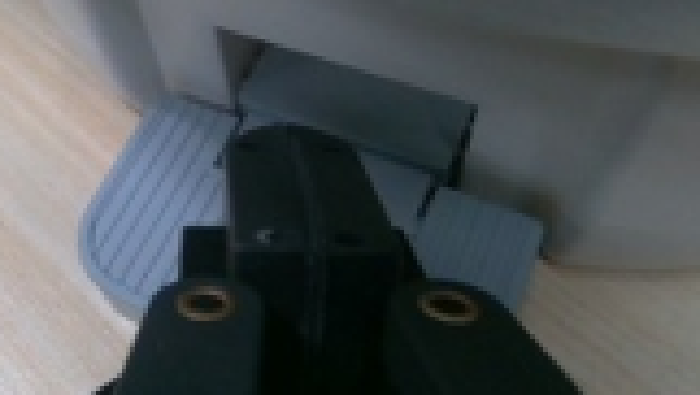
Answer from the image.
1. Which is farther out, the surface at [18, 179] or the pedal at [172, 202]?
I'd go with the surface at [18, 179].
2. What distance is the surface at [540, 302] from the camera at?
I'd estimate 4.8 inches.
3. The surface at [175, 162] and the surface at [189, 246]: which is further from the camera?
It would be the surface at [175, 162].
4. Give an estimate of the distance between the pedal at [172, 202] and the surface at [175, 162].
0.5 inches or so.
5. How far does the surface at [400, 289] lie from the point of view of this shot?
It's roughly 3.0 inches from the lens.
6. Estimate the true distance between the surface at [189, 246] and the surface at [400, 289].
Somewhere around 1.0 inches.
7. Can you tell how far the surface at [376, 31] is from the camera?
Close to 3.6 inches.
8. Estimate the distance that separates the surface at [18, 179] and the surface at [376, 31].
Best guess: 3.1 inches.
